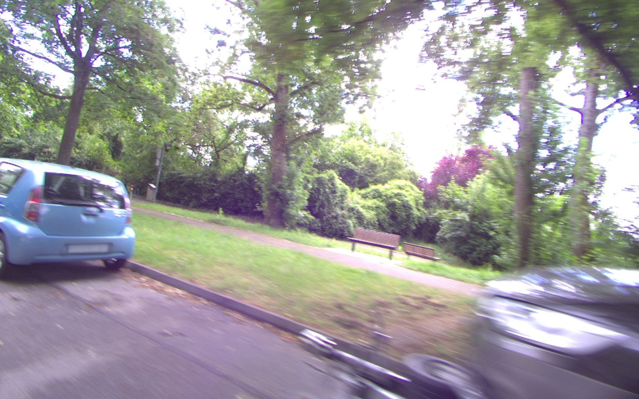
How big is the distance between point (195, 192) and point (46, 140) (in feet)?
45.7

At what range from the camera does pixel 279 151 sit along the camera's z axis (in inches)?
639

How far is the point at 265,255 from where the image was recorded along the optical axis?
8113 millimetres

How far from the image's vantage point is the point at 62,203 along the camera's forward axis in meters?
4.69

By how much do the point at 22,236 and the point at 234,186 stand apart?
19004 millimetres

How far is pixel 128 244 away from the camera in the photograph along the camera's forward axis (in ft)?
18.0

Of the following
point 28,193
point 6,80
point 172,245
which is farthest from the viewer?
point 6,80

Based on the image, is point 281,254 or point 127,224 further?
point 281,254

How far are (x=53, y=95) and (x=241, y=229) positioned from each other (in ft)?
31.2

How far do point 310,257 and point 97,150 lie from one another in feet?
84.6

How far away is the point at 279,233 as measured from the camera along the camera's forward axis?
13.9m

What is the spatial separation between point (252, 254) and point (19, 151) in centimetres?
3019

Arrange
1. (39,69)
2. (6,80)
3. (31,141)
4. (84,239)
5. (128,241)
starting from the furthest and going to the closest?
1. (31,141)
2. (39,69)
3. (6,80)
4. (128,241)
5. (84,239)

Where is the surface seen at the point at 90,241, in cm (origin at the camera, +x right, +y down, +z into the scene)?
(-322, 57, 493)

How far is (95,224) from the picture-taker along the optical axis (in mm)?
5027

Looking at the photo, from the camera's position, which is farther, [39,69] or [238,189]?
[238,189]

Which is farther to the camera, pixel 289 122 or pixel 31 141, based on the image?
pixel 31 141

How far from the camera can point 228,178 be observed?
2327 cm

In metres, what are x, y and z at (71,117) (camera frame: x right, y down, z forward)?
(-9.49, -3.01, 13.45)

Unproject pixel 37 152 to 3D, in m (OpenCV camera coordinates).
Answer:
(-21.86, -3.51, 27.28)

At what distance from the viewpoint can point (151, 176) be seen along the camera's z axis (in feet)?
80.0

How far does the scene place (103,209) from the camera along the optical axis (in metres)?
5.11

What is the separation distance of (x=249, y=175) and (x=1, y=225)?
19.1m
